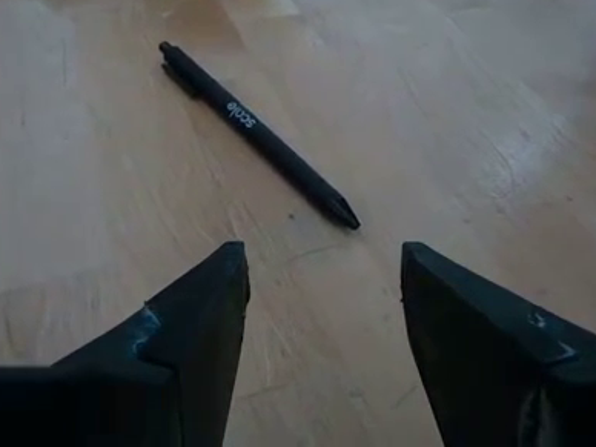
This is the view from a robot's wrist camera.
How far the fingers are from the black pen near (182, 68)?

Approx. 6.3 in

